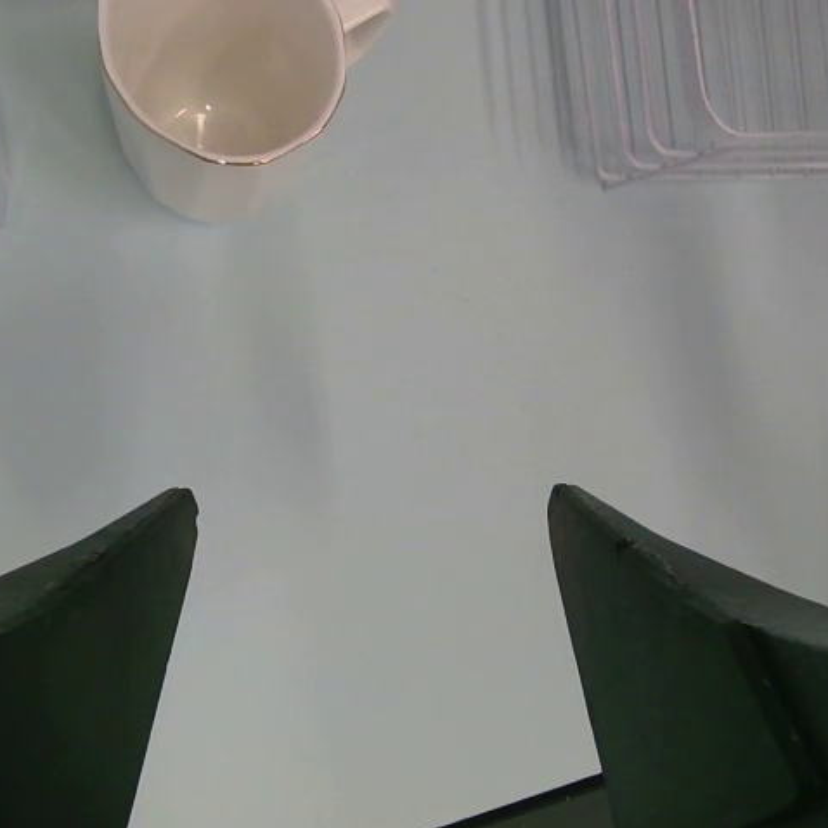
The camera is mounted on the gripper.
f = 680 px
**Would the mug remain out ahead of the end effector after it moves 60 cm forward?
Options: No | Yes**
No

**Should the TCP slide left or right to align with the mug?
Options: right | left**
left

